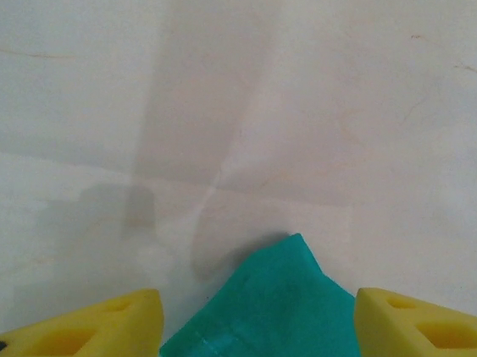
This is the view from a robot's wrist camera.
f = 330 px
Question: In the image, to point at the teal cloth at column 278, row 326, up or down for the end effector? Return JSON.
Answer: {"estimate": "down"}

Question: Along the viewing direction, how far away is the teal cloth (centimeters)? A rough figure will do. Return JSON.
Answer: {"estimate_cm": 11}

